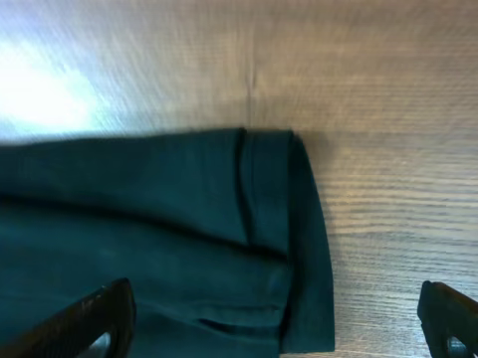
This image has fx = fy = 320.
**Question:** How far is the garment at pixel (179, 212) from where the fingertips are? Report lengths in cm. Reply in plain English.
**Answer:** About 9.4cm straight-line.

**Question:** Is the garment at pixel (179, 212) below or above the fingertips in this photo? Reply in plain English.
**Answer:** In the photo, the garment at pixel (179, 212) is above the fingertips.

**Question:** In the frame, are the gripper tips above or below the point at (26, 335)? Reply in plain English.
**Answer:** In the frame, the gripper tips are above the point at (26, 335).

